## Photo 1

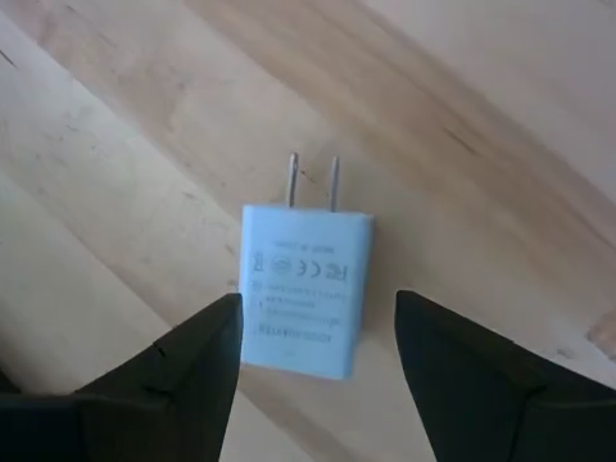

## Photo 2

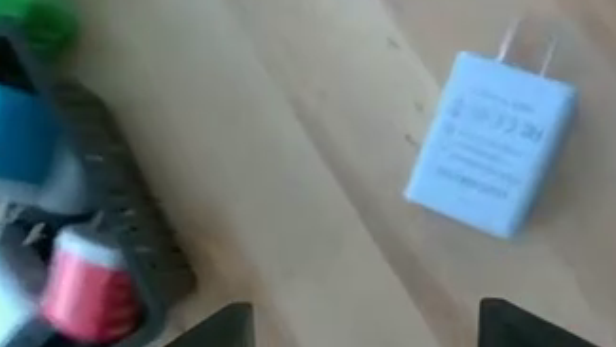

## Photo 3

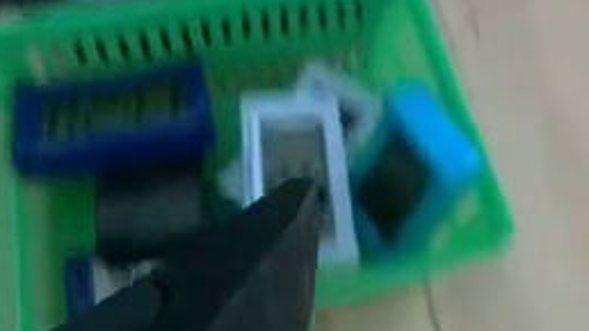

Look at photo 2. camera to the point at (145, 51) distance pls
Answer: Roughly 9.5 inches
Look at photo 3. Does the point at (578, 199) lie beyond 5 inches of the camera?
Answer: Yep
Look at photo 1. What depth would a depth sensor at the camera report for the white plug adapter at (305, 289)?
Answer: Roughly 4.5 inches
